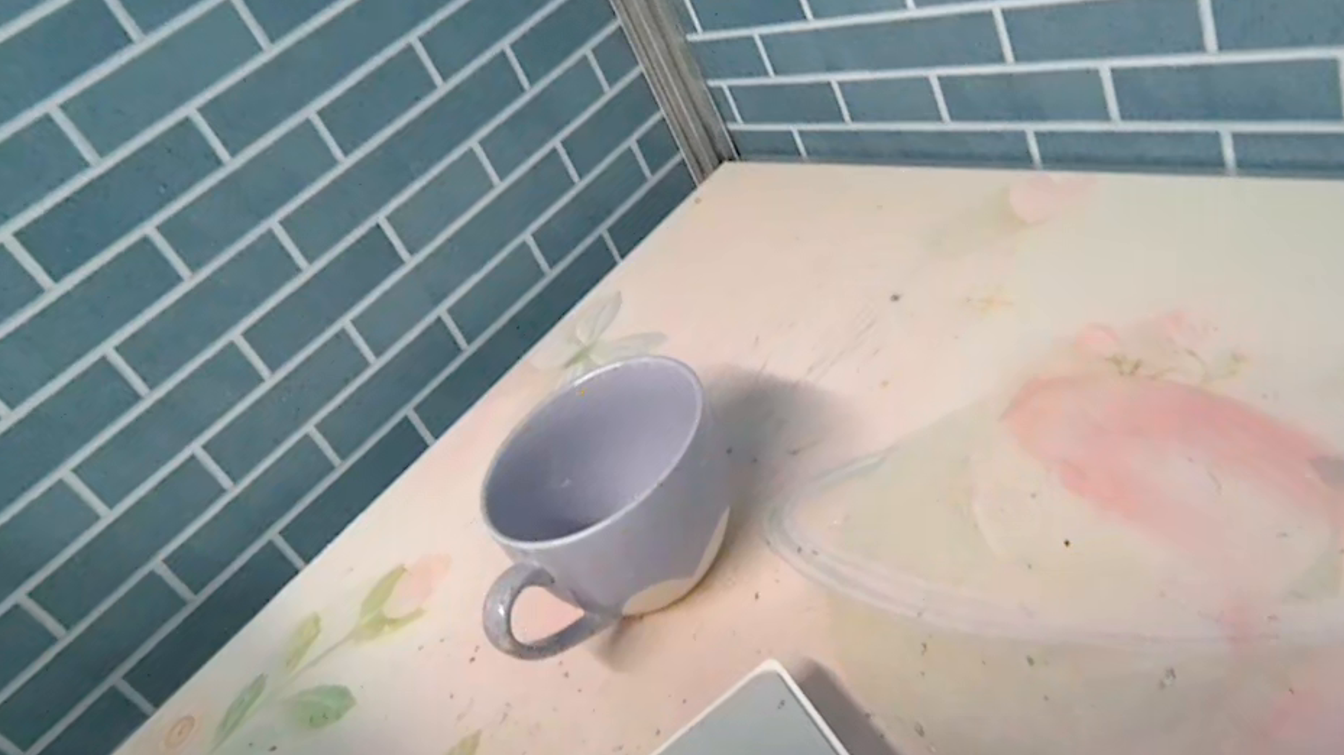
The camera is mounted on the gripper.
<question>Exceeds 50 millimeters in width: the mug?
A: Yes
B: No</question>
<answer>A</answer>
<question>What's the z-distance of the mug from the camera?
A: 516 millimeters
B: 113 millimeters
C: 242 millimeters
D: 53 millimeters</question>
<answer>A</answer>
